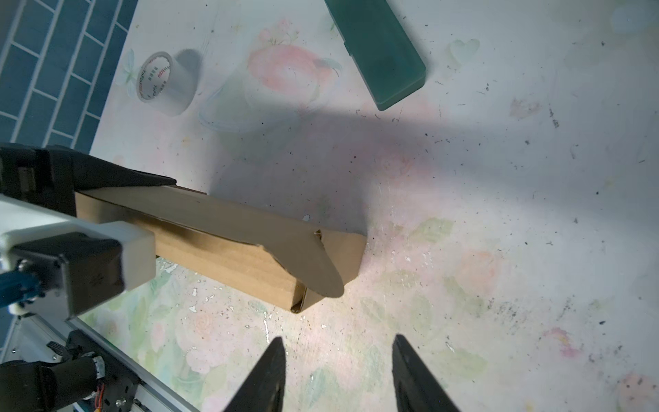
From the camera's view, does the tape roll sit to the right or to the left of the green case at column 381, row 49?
Left.
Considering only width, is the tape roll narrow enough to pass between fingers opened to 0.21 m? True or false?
True.
